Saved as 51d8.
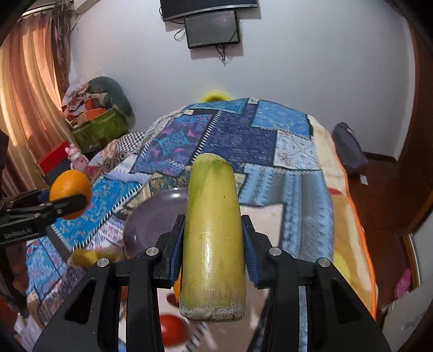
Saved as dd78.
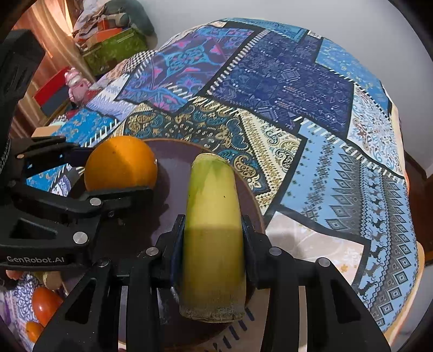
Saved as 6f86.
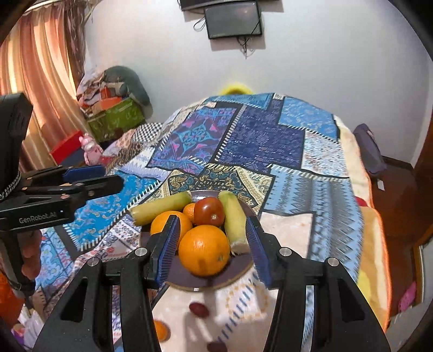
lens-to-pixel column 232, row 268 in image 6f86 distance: 20.4 centimetres.
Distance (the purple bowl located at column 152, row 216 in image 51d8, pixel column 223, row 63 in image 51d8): 126.8 centimetres.
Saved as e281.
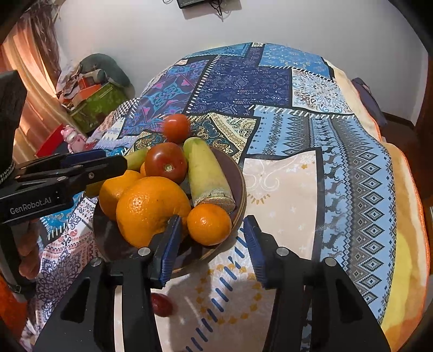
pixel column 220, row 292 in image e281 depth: 11.5 centimetres.
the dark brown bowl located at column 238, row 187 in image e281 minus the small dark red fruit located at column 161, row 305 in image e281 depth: 6.7 centimetres.
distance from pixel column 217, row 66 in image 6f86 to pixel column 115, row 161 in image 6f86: 103.2 centimetres.
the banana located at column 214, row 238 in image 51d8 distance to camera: 8.8 centimetres.
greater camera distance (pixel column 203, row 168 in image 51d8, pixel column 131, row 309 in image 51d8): Pixel column 203, row 168 in image 51d8.
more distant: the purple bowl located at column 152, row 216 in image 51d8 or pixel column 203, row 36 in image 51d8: Pixel column 203, row 36 in image 51d8.
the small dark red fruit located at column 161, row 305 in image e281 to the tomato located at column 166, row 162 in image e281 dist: 13.2 centimetres.
